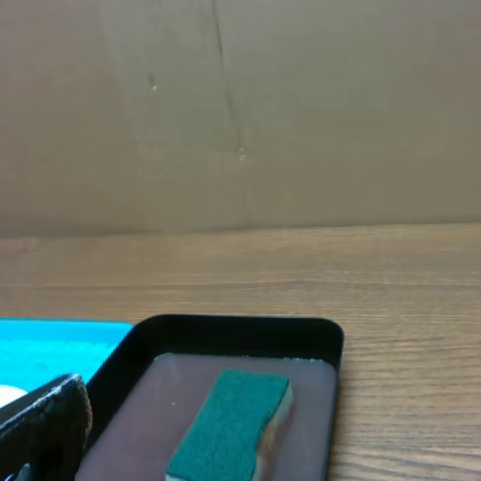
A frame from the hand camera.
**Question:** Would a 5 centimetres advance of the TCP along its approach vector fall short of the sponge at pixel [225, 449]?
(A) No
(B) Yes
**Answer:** B

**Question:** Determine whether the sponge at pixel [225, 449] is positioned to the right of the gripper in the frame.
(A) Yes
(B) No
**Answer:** B

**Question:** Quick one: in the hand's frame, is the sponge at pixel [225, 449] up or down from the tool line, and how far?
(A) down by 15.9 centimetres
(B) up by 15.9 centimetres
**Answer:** A

